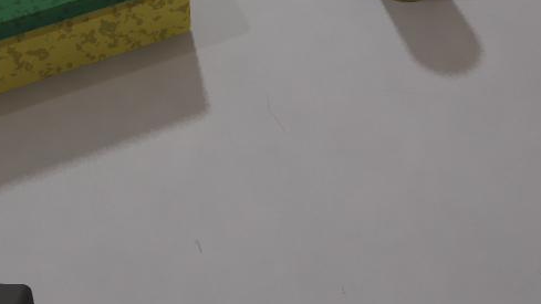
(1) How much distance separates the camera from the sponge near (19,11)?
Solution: ~176 millimetres.
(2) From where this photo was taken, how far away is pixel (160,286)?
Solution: ~171 millimetres.
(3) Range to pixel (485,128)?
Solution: ~201 millimetres.
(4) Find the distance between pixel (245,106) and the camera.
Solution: ~200 millimetres.
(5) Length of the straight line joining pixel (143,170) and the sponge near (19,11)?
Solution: ~52 millimetres.
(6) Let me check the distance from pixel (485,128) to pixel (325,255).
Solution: ~62 millimetres.
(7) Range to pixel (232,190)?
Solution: ~186 millimetres.
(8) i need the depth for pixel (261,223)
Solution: ~182 millimetres.
